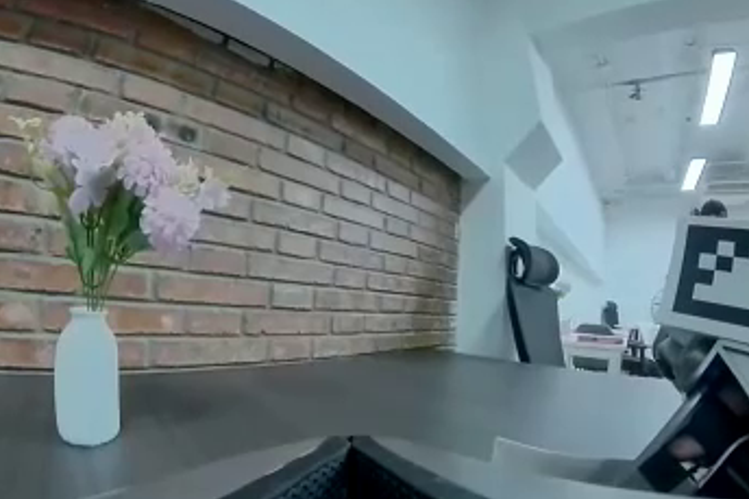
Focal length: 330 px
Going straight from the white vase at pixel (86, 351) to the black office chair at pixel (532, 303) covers 1.19 m.
